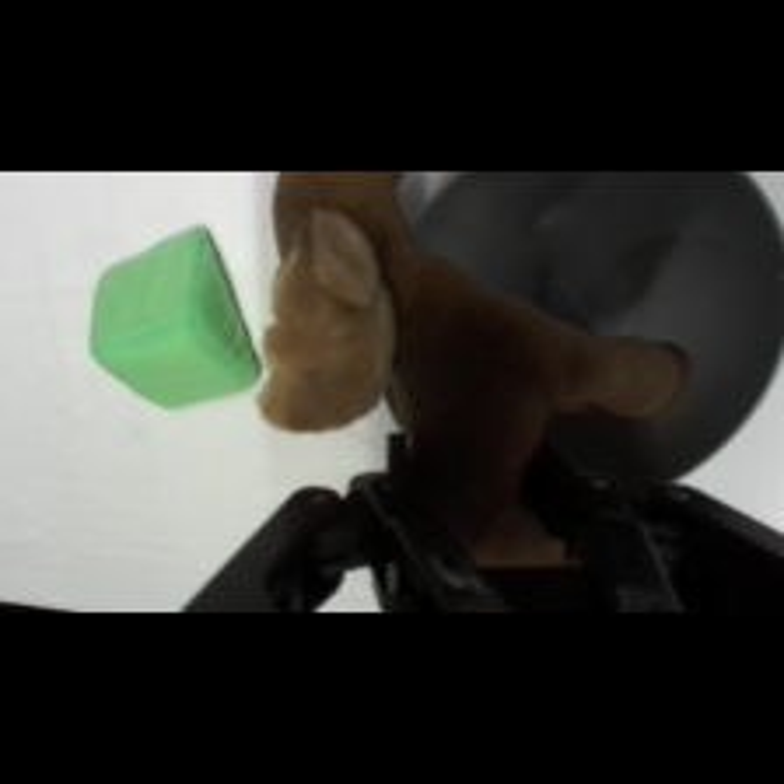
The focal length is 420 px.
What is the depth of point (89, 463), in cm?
33.1
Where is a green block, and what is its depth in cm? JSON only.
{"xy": [169, 320], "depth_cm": 22.9}
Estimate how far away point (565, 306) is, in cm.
23.5
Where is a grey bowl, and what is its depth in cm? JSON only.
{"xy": [701, 299], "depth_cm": 20.4}
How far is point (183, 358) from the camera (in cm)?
24.0
